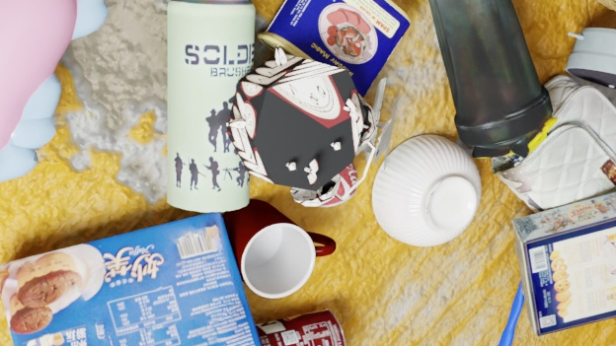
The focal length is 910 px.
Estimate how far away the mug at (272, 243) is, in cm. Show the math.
Opposite edges: (223, 215), (314, 266)
Actual size: about 10.0 cm
Size in pixels = sqrt((314 - 223)^2 + (266 - 215)^2) = 104 px
Depth = focal length * actual size / size in pixels = 910 * 10.0 / 104 = 87.5 cm
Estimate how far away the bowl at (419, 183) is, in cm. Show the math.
Opposite edges: (427, 133), (427, 247)
Actual size: about 11.5 cm
Size in pixels = 247 - 133 = 114 px
Depth = focal length * actual size / size in pixels = 910 * 11.5 / 114 = 91.8 cm
